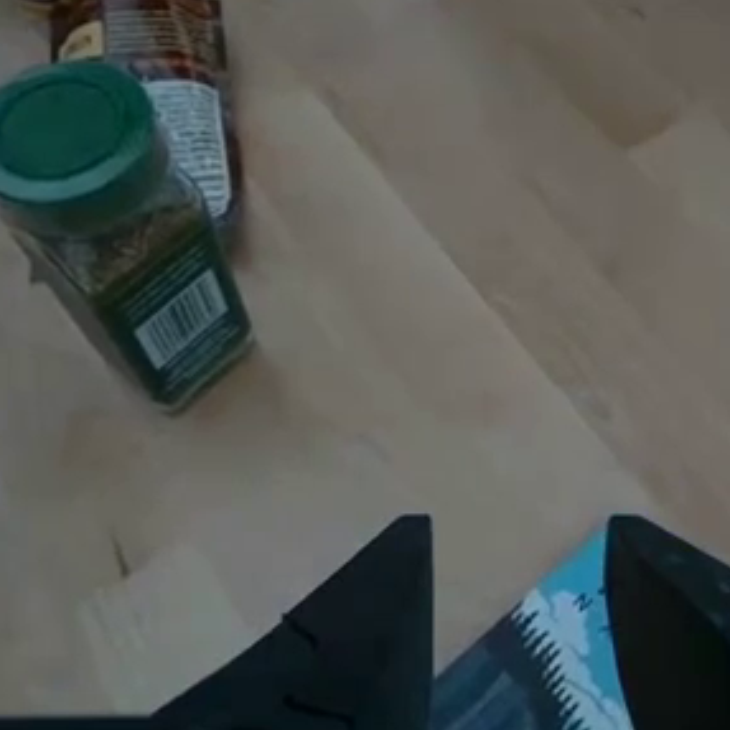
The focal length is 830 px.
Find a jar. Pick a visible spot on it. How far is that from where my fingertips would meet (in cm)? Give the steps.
Where the fingertips would meet: at (520, 544), depth ≈ 10.9 cm
Jar: at (97, 204), depth ≈ 19.6 cm
Forward = object depth - fingertip depth = 19.6 - 10.9 = 8.7 cm
Right of the fingertips ≈ -9.2 cm
Down from the fingertips ≈ -6.6 cm
Straight-line distance = √(forward² + right² + down²) = √(8.7² + (-9.2)² + (-6.6)²) = 14.3 cm
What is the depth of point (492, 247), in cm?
31.2
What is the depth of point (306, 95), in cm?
34.3
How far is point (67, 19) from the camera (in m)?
0.334
